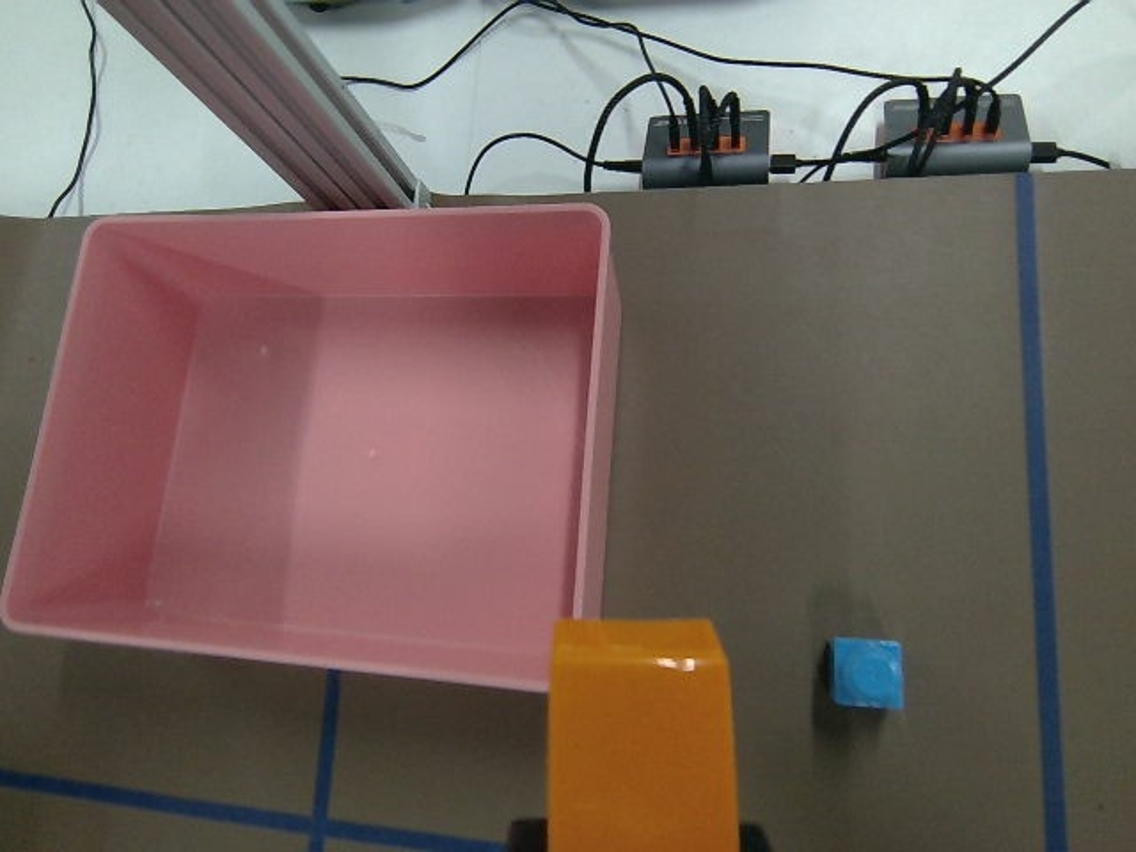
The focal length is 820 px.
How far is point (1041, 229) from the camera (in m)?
0.471
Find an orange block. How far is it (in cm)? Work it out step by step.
Location: (641, 714)
Edges: (549, 735), (732, 735)
Apparent span = 732 - 549 = 183 px
Physical span ≈ 3.1 cm
Depth = focal length × physical span / apparent span = 820 × 3.1 / 183 = 13.9 cm
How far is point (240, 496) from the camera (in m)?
0.538
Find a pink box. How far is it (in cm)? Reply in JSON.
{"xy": [325, 448], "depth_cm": 53.3}
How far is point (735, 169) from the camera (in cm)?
59.9
